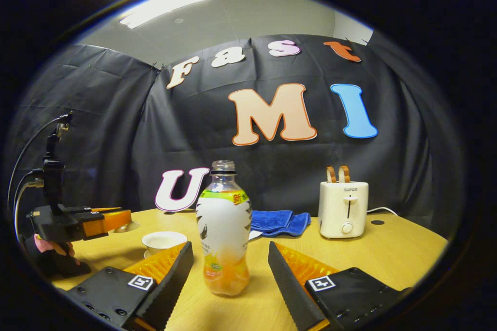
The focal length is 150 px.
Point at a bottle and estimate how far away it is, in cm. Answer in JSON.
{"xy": [224, 232], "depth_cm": 16.1}
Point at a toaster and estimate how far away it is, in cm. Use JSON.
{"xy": [343, 209], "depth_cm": 32.7}
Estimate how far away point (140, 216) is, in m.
0.62
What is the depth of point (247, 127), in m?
0.66
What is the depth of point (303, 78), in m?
0.54
